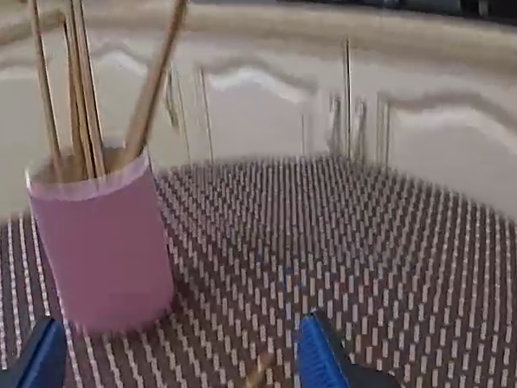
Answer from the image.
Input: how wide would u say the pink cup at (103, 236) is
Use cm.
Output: 7.8 cm
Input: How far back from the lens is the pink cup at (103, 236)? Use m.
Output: 0.316 m
